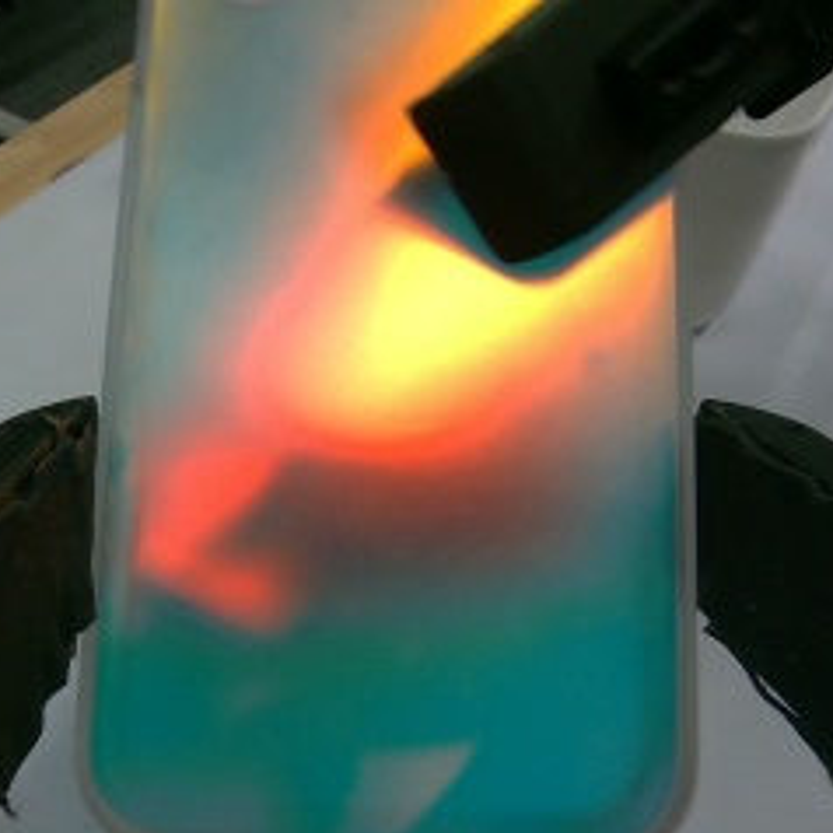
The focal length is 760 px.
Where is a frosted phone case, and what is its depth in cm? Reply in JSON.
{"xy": [386, 663], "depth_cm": 8.9}
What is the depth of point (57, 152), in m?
0.488
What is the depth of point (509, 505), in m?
0.090
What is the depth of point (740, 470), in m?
0.083
